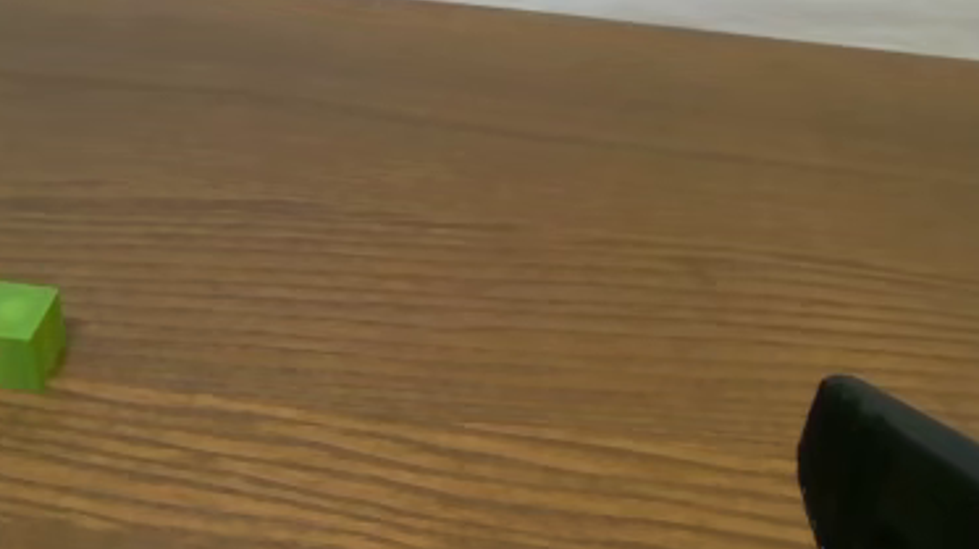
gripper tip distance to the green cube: 234mm
